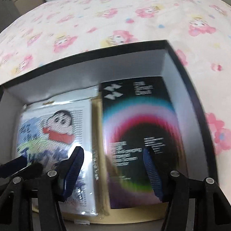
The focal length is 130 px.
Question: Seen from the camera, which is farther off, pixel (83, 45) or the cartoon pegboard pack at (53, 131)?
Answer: pixel (83, 45)

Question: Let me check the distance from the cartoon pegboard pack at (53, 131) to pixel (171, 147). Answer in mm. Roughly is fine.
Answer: around 170 mm

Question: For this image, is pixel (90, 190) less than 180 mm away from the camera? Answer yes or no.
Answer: yes

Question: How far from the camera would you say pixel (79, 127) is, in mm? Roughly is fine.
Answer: around 174 mm

